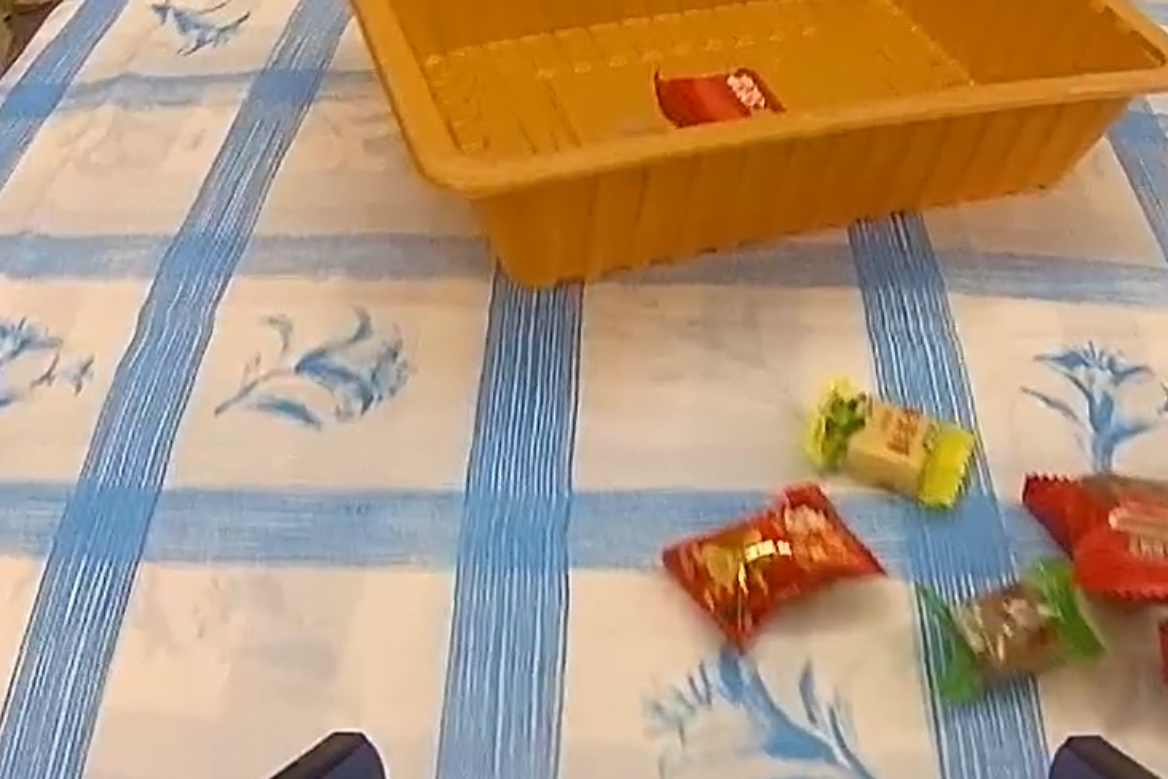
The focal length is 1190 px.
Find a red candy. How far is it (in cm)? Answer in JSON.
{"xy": [769, 562], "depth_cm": 29.1}
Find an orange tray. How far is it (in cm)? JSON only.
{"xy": [1069, 3], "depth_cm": 42.6}
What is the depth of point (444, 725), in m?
0.272
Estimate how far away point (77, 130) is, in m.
0.424
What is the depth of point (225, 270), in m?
0.371
